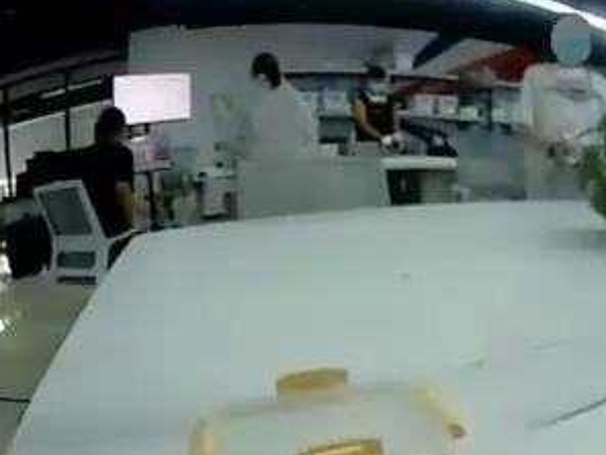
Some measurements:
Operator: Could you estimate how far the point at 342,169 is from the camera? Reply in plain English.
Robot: The z-distance from the camera to the point at 342,169 is 1.28 metres.
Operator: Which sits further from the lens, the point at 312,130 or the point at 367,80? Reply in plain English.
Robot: Of the point at 367,80 and the point at 312,130, the one sitting further away is the point at 367,80.
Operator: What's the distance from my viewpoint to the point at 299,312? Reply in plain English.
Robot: The z-distance from the camera to the point at 299,312 is 0.55 metres.
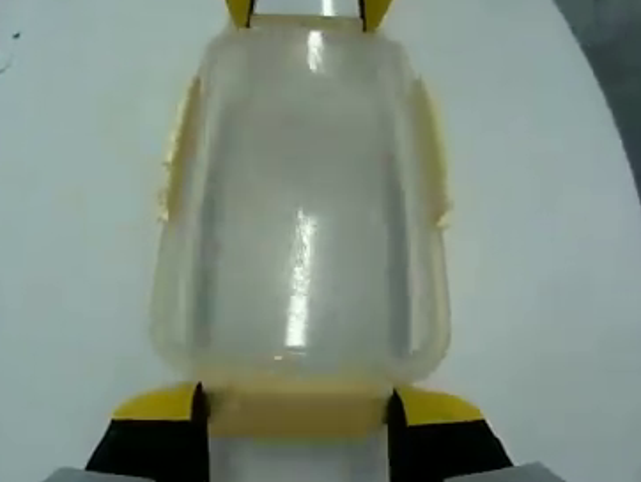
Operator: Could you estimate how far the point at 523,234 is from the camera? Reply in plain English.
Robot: The z-distance from the camera to the point at 523,234 is 0.21 metres.
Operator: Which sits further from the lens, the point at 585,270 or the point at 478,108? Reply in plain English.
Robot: Of the point at 478,108 and the point at 585,270, the one sitting further away is the point at 478,108.
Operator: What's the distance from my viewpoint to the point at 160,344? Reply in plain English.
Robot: The z-distance from the camera to the point at 160,344 is 0.18 metres.
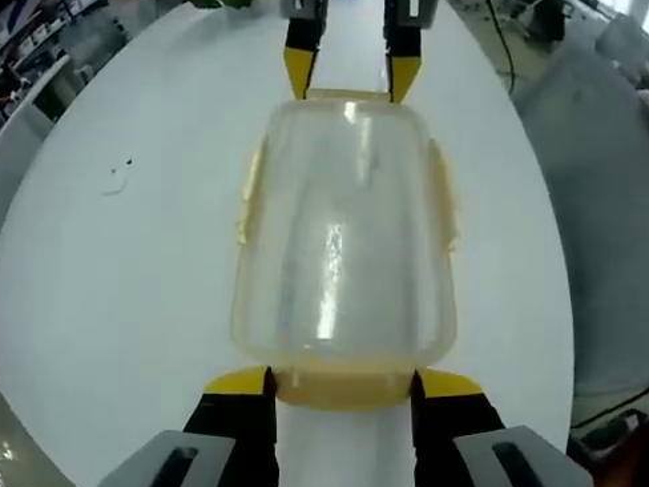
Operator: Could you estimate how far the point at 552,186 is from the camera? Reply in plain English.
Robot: The z-distance from the camera to the point at 552,186 is 0.30 metres.
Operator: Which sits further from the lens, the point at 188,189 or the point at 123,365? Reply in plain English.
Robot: Of the point at 123,365 and the point at 188,189, the one sitting further away is the point at 188,189.
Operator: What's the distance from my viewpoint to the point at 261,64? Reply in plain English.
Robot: The z-distance from the camera to the point at 261,64 is 0.42 metres.
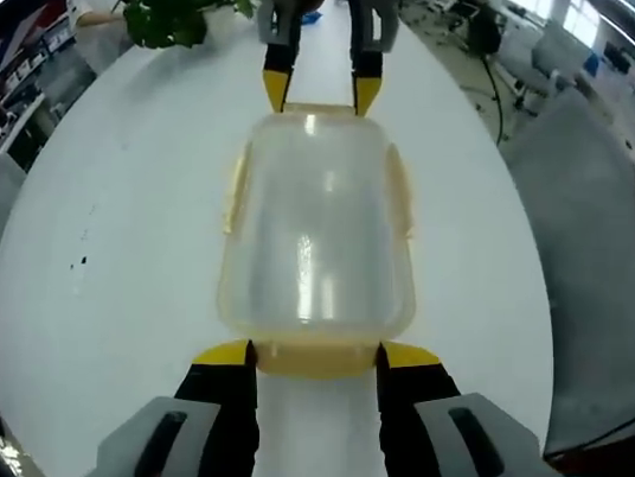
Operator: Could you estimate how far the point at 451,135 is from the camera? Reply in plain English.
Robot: The z-distance from the camera to the point at 451,135 is 0.30 metres.
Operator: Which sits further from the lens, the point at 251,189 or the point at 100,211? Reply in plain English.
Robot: Of the point at 100,211 and the point at 251,189, the one sitting further away is the point at 100,211.
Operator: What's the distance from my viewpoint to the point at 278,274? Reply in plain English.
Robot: The z-distance from the camera to the point at 278,274 is 0.19 metres.
